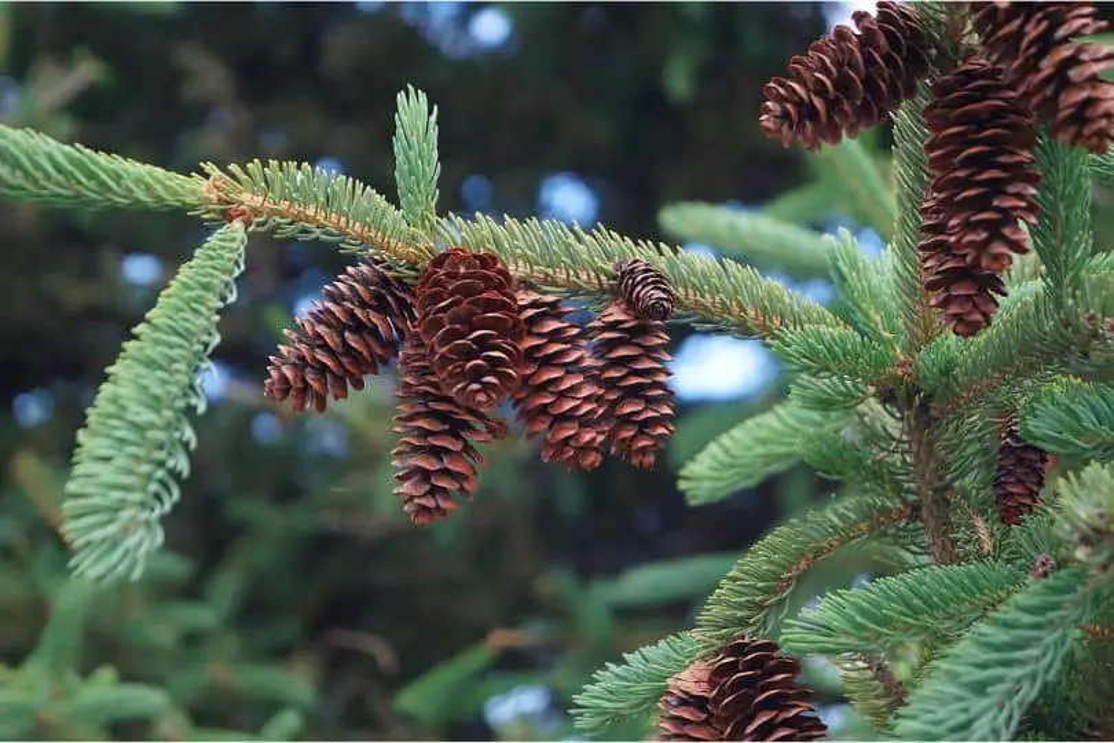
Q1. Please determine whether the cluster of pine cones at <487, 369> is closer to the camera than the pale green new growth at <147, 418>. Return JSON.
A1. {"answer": false}

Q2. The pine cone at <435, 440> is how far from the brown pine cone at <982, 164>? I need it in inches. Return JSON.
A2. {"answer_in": 5.8}

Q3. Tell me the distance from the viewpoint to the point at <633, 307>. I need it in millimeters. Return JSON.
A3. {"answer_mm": 433}

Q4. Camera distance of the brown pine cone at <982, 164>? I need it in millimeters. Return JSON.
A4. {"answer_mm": 392}

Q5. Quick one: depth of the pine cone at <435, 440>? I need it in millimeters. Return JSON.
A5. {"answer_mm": 411}

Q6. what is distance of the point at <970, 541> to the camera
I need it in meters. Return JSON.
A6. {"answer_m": 0.446}

